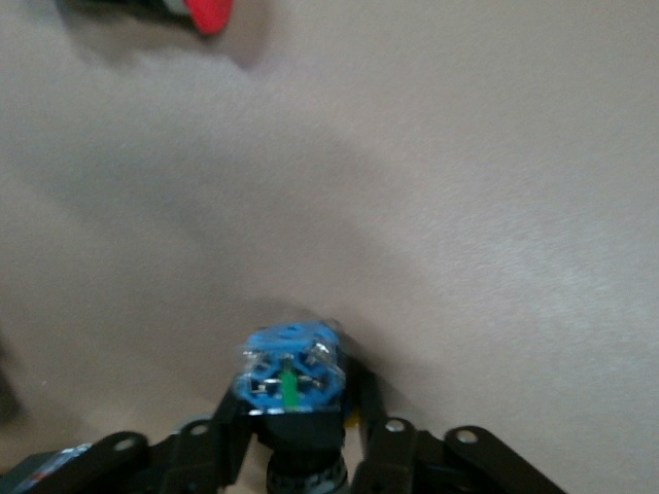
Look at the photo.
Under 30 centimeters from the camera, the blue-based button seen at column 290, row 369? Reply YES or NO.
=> YES
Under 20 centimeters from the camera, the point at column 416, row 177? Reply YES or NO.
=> YES
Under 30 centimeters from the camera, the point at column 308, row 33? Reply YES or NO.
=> YES
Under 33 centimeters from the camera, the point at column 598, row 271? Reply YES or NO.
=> YES
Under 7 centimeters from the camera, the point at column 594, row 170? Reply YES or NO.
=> NO
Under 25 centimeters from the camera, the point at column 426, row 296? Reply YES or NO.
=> YES
